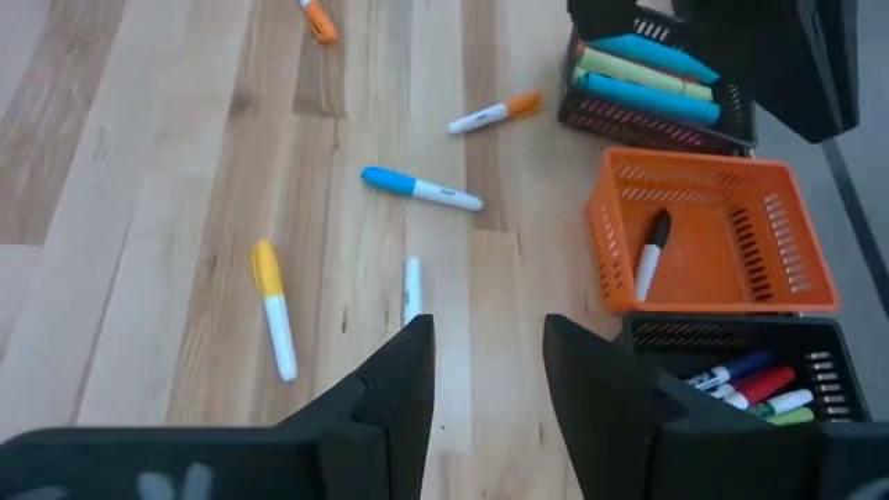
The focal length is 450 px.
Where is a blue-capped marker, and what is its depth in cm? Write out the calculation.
Pixel: (386, 179)
Edges: (363, 172), (481, 209)
Size in the image = √((481 − 363)² + (209 − 172)²) = 124 px
Physical size ≈ 8.7 cm
Distance = focal length × physical size / size in the image = 450 × 8.7 / 124 = 31.6 cm
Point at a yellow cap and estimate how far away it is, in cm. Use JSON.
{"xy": [267, 272], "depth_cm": 27.8}
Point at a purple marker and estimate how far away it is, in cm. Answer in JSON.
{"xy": [739, 367], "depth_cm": 30.5}
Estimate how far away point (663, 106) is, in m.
0.359
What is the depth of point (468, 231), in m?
0.324
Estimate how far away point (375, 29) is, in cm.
37.7
